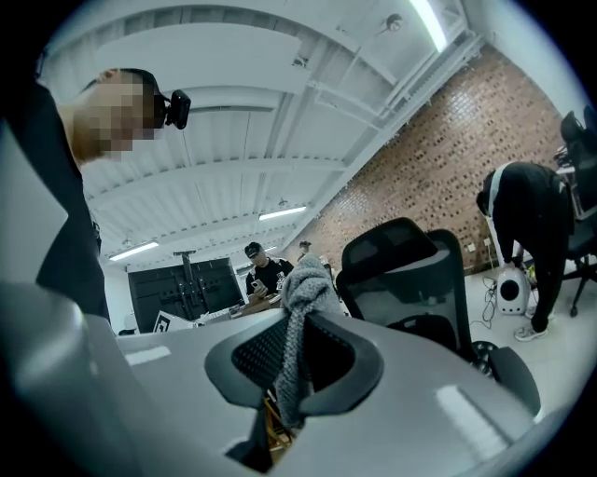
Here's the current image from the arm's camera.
what is distance of the spot at pixel (416, 299) to the camera
No need to be exact. Answer: about 0.4 m
what is distance of the spot at pixel (314, 158) to the camera
No need to be exact. Answer: about 2.5 m
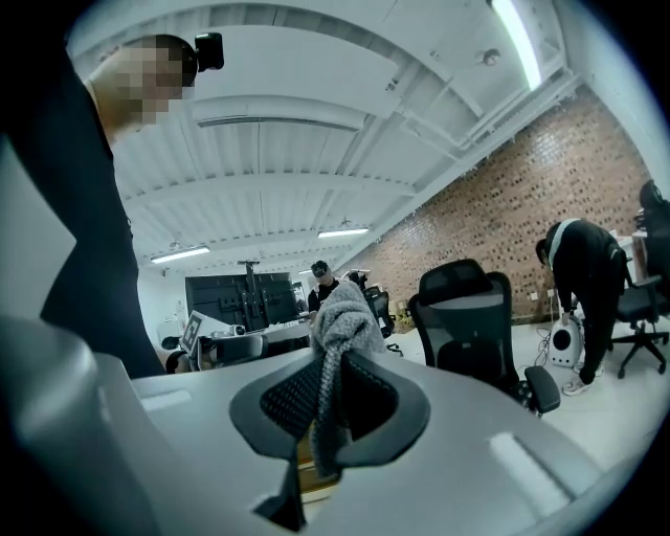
what is distance of the spot at pixel (474, 315) to the camera
No need to be exact. Answer: about 0.6 m
what is distance of the spot at pixel (452, 331) to the camera
No need to be exact. Answer: about 0.6 m
